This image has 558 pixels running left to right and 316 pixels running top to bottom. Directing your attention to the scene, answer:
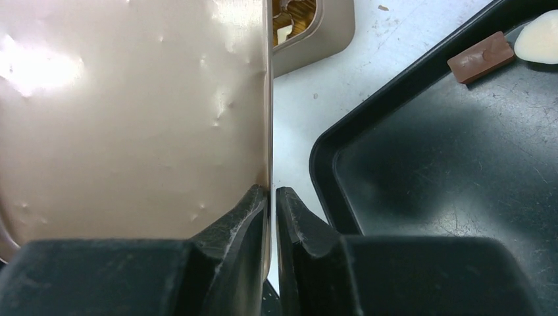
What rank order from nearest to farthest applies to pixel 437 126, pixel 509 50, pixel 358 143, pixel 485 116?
pixel 509 50 → pixel 485 116 → pixel 437 126 → pixel 358 143

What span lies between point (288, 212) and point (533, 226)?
0.193 m

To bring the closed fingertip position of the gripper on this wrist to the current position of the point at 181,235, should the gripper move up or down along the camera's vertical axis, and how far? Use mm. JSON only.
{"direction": "down", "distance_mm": 29}

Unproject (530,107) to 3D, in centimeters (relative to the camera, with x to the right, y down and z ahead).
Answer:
(17.4, -3.4, 19.4)

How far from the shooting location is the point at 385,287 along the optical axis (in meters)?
0.030

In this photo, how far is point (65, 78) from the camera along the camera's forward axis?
0.158 m

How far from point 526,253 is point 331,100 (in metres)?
0.210

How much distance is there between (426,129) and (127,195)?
234mm

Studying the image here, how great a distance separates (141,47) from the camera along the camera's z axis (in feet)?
0.487

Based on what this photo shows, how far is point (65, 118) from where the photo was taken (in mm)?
163

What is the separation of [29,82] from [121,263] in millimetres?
189

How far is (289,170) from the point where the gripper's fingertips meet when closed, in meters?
0.213

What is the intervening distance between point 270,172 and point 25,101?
0.490 ft

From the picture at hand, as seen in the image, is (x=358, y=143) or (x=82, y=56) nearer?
(x=82, y=56)

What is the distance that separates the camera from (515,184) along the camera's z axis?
19.8 cm

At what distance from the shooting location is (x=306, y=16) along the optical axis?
12.14 inches

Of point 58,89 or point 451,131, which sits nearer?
point 58,89

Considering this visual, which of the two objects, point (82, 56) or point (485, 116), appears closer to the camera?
point (82, 56)

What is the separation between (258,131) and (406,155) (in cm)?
16.5

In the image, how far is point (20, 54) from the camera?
0.159m

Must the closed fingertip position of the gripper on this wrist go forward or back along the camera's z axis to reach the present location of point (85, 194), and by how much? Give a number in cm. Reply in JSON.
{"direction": "forward", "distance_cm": 2.3}

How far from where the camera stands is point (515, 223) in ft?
0.649

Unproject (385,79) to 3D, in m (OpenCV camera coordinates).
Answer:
(0.104, -0.075, 0.272)

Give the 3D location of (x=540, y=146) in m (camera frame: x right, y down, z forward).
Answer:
(0.178, -0.007, 0.190)

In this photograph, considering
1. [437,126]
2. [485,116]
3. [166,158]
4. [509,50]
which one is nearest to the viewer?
[166,158]

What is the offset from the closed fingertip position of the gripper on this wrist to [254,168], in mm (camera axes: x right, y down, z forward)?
(-9, -13, 3)

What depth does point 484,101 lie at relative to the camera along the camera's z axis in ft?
0.700
